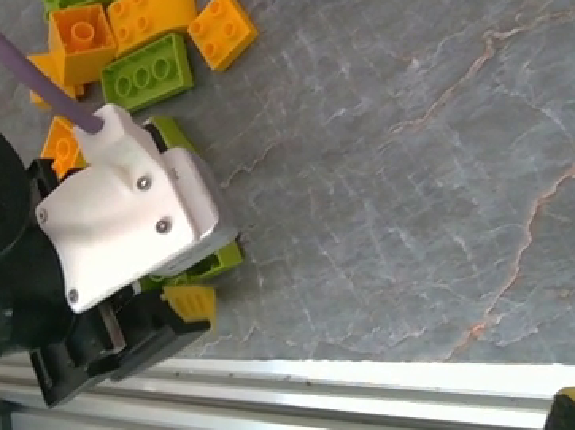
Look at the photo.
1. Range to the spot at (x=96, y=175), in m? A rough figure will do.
About 0.24 m
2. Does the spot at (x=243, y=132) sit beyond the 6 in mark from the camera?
Yes
